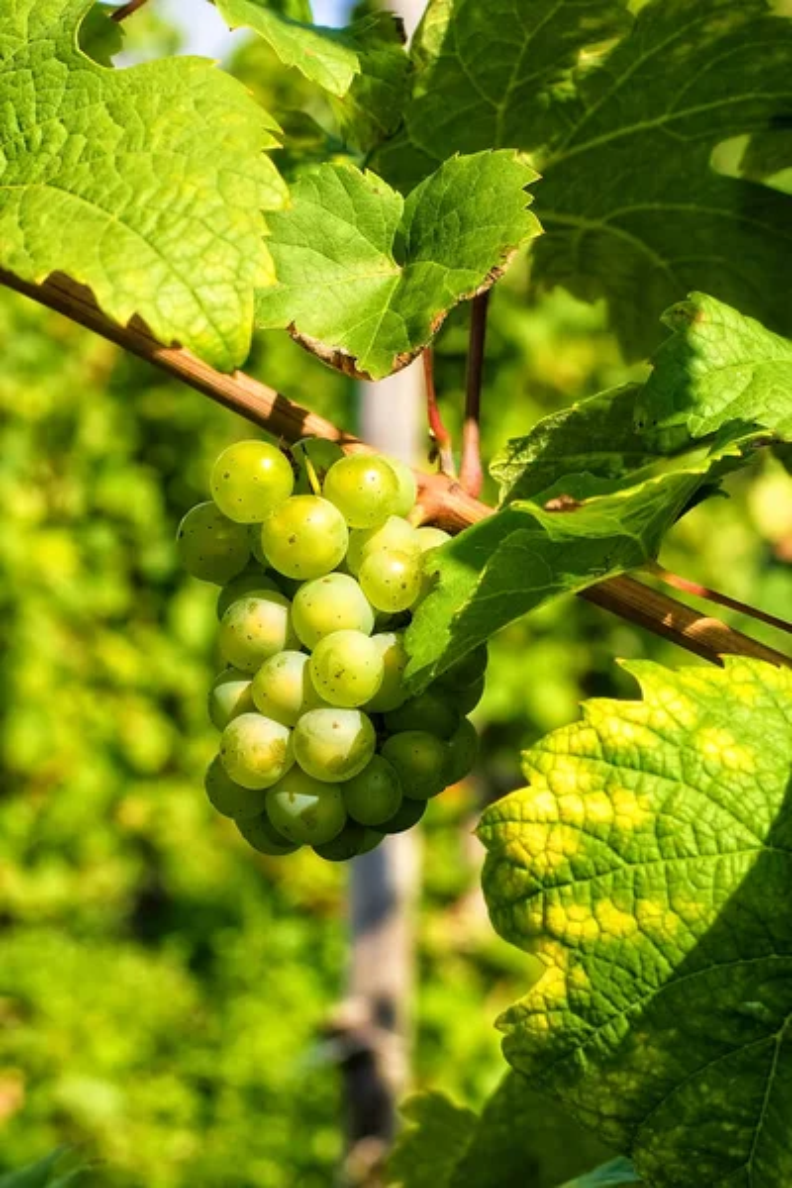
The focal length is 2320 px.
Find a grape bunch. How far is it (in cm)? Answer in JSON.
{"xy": [323, 650], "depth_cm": 42.2}
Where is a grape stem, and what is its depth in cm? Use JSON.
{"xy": [474, 398], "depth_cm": 47.3}
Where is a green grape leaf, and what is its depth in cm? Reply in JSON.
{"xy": [553, 547], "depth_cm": 40.4}
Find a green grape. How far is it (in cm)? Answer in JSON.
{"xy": [305, 537], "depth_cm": 42.2}
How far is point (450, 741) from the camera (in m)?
0.445
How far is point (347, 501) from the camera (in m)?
0.425
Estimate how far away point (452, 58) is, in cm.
49.3
